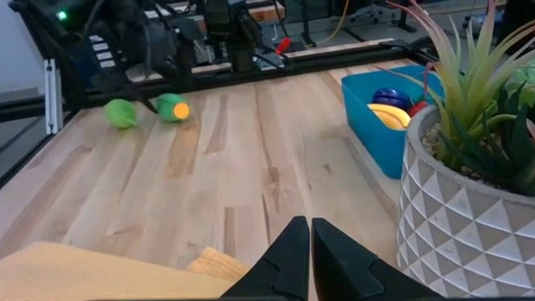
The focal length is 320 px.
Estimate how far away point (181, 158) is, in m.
0.463
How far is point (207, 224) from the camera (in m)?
0.339
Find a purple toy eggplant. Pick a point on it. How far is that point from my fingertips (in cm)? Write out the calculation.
Where the fingertips would meet: pixel (317, 230), depth ≈ 10.9 cm
Purple toy eggplant: pixel (387, 96), depth ≈ 45.6 cm
Forward = object depth - fingertip depth = 45.6 - 10.9 = 34.7 cm
Right of the fingertips ≈ 13.5 cm
Down from the fingertips ≈ -13.0 cm
Distance = sqrt(forward^2 + right^2 + down^2) = sqrt(34.7^2 + 13.5^2 + (-13.0)^2) = 39.4 cm
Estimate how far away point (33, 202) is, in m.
0.411
